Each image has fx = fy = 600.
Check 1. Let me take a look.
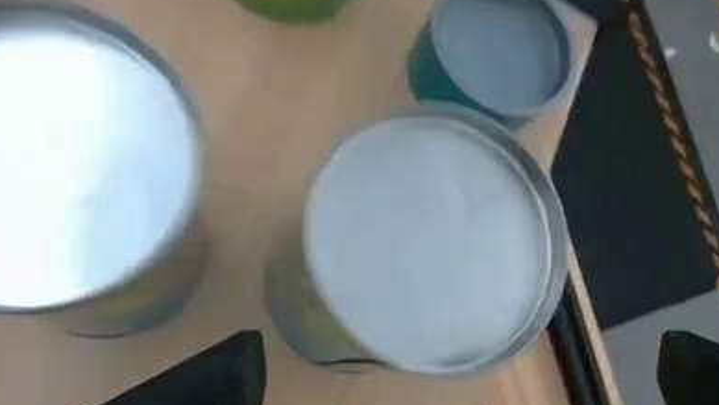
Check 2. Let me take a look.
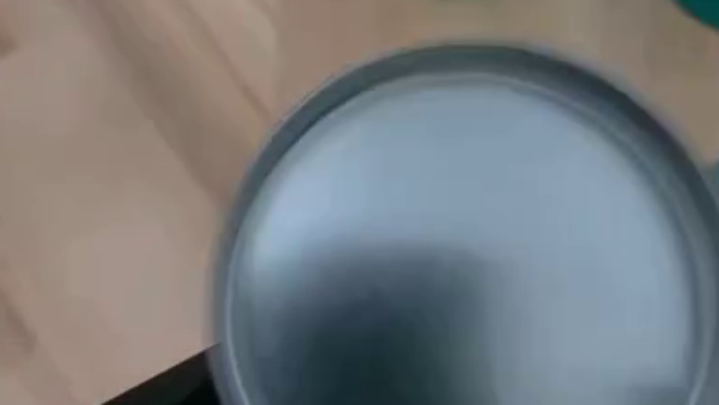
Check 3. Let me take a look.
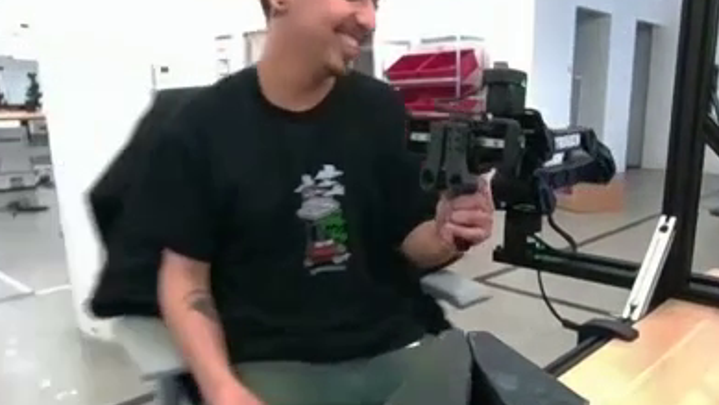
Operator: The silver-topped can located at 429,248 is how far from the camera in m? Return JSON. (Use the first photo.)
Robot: {"value_m": 0.144}
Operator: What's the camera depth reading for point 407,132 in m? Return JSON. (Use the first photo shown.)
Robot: {"value_m": 0.151}
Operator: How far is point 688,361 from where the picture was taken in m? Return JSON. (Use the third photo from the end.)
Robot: {"value_m": 0.092}
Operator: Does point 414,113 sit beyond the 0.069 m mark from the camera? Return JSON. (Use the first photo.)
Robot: {"value": true}
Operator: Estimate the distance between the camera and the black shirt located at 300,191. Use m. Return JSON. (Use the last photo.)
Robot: {"value_m": 0.787}
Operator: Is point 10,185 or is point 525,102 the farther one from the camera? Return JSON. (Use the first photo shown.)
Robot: {"value": "point 525,102"}
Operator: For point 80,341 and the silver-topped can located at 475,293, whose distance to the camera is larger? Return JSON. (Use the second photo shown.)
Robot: {"value": "point 80,341"}
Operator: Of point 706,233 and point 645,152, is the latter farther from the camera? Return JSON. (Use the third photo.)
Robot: {"value": true}
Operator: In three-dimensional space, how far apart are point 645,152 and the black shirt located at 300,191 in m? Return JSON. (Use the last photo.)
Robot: {"value_m": 5.484}
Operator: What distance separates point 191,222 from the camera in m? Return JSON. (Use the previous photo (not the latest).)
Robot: {"value_m": 0.326}
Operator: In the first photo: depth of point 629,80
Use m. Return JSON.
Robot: {"value_m": 1.497}
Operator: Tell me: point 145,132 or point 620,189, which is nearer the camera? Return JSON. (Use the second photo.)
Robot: {"value": "point 620,189"}
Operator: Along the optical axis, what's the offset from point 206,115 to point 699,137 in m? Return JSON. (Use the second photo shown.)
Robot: {"value_m": -0.158}
